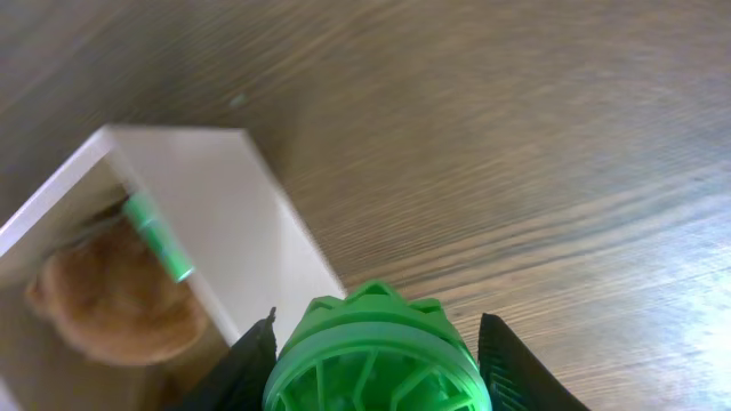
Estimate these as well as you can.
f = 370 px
[INFO] direct distance the surface at (198, 111)–the surface at (515, 140): 211 mm.
[INFO] depth gap the surface at (198, 111) vs the surface at (666, 234): 66 mm.
[INFO] the surface at (351, 110) distance to camera: 230 mm.
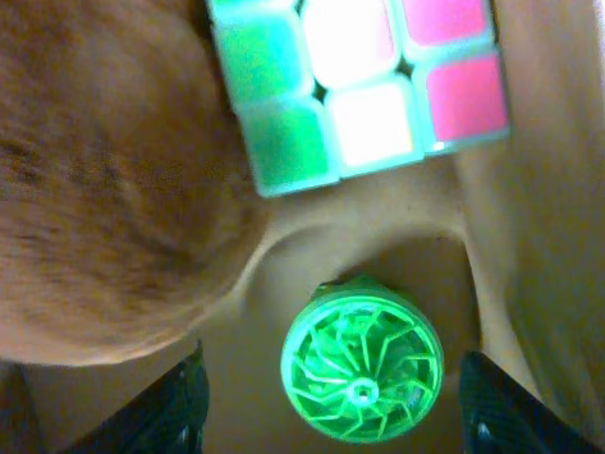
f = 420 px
[INFO] direct distance the surface at (273, 15)–the surface at (172, 374): 75 mm.
[INFO] the surface at (233, 69) distance to camera: 90 mm.
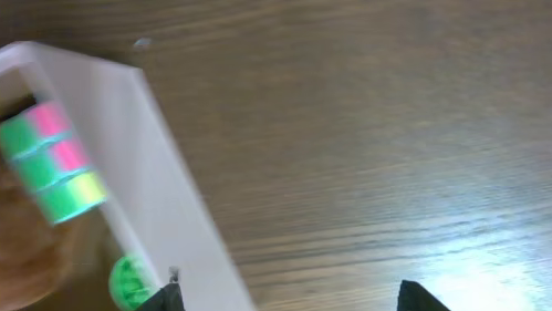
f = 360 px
[INFO] direct distance the surface at (239, 193)–the surface at (324, 292): 95 mm.
[INFO] the surface at (393, 292) distance to camera: 253 mm.
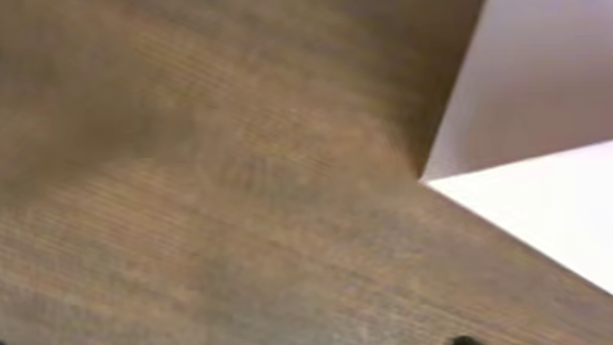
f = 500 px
[INFO] direct distance the surface at (45, 144)–the surface at (81, 118): 14 mm.
[INFO] the surface at (529, 220) distance to camera: 198 mm.
